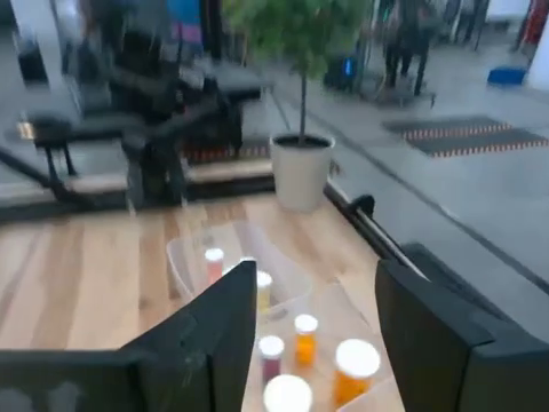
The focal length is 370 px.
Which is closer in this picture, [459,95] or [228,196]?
[228,196]

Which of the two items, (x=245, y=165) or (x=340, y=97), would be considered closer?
(x=245, y=165)

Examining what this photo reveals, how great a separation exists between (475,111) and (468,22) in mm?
1797

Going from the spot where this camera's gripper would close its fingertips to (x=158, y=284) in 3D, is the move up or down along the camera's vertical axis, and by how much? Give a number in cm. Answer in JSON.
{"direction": "down", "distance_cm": 10.3}

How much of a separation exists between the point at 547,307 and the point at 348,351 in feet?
6.476

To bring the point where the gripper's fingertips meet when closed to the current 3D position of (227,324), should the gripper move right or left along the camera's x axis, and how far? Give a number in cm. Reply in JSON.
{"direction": "left", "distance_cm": 1.9}

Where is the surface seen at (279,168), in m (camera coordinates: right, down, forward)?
(0.010, -0.075, 0.755)

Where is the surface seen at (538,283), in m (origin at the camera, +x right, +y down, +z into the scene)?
(1.422, 0.417, 2.002)

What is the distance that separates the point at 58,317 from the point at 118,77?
1.187 feet

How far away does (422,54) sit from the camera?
15.129 feet

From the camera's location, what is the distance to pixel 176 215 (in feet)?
2.462

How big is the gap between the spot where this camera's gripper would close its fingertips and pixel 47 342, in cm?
49.7

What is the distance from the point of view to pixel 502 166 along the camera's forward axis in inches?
129.99

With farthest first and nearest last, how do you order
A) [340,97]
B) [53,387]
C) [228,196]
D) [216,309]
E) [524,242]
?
[340,97], [524,242], [228,196], [216,309], [53,387]

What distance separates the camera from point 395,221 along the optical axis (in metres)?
2.493

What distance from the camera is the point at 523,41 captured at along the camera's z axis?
222.96 inches

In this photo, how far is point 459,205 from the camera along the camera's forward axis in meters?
2.695

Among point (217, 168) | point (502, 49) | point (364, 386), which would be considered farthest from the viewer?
point (502, 49)

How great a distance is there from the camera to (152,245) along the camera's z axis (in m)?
0.659

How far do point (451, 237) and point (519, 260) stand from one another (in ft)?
1.267

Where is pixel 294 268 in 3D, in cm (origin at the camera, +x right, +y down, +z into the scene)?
(3.3, 10.4, 62.3)

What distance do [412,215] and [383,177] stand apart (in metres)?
0.560

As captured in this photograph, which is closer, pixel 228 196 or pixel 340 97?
pixel 228 196

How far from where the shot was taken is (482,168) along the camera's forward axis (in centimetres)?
325.7

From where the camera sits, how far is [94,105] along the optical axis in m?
1.019

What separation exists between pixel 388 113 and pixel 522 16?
3.145 metres

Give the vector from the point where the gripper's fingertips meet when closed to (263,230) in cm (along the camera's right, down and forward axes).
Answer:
(-3.0, 2.8, 61.0)
